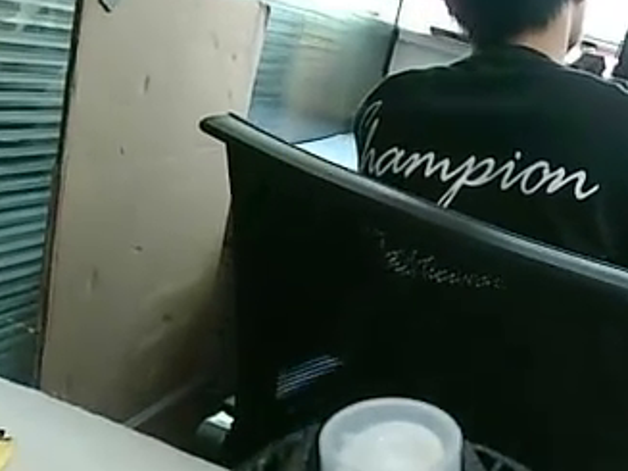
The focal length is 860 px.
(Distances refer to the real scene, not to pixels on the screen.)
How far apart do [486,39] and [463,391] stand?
1.238ft

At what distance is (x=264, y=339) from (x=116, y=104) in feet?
2.59

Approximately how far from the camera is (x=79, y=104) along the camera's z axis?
140.3cm

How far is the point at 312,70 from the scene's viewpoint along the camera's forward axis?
2.06m

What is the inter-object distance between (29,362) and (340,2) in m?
1.06

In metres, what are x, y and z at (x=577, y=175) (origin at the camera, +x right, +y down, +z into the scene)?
(0.233, -0.054, 0.756)

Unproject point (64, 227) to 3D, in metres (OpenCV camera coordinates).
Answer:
(-0.399, -0.009, 1.473)

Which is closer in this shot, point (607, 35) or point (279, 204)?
point (279, 204)

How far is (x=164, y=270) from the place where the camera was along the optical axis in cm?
173.9

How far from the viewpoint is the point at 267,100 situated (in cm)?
194.5

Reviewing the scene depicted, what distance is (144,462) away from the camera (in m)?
0.56

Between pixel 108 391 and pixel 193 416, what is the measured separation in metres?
0.35

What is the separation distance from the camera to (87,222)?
151.4 centimetres

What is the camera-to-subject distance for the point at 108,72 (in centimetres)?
142.7

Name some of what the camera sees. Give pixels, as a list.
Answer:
- black mesh chair [563, 339]

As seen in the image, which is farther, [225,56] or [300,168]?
[225,56]

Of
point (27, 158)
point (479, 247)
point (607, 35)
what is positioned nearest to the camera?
point (479, 247)

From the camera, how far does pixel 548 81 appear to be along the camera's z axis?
79.8cm
